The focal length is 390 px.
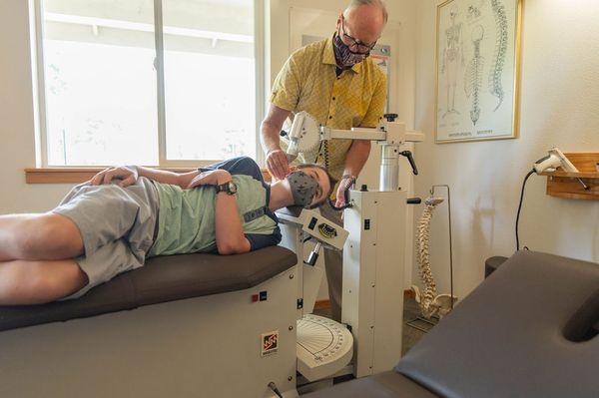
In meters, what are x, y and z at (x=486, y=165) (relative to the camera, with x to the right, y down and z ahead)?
(1.00, -0.18, 2.09)

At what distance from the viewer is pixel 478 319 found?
0.92 metres

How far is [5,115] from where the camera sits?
1.83 metres

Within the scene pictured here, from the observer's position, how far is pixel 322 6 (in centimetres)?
240

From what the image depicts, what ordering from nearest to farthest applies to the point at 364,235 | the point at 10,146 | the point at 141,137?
1. the point at 364,235
2. the point at 10,146
3. the point at 141,137

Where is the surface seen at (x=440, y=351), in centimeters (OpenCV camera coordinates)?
(33, 35, 91)

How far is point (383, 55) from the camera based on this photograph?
259cm

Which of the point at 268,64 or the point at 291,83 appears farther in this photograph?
the point at 268,64

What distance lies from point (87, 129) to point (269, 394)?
1683 mm

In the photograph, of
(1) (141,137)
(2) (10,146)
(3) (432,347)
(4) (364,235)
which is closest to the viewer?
(3) (432,347)

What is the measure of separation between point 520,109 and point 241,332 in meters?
1.66

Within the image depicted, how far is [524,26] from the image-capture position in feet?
6.11

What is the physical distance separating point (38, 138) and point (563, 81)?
2502 millimetres

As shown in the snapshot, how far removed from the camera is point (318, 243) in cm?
151

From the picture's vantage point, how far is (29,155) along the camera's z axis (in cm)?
189

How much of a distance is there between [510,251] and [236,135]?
167cm

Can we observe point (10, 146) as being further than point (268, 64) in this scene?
No

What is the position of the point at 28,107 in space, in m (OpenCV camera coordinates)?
(-1.29, -0.44, 1.87)

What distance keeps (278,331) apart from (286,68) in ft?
3.71

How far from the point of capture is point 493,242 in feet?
6.81

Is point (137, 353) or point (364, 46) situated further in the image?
point (364, 46)

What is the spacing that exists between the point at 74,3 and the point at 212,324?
1.88 m

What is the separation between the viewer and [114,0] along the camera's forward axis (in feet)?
6.93
